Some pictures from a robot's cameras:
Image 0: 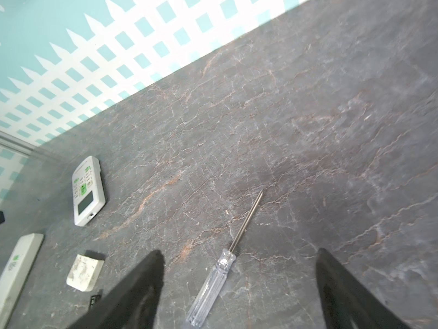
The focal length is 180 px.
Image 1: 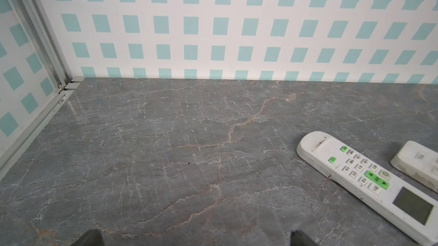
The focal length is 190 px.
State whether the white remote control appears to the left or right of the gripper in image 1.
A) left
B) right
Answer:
B
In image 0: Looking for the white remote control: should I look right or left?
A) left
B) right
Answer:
A
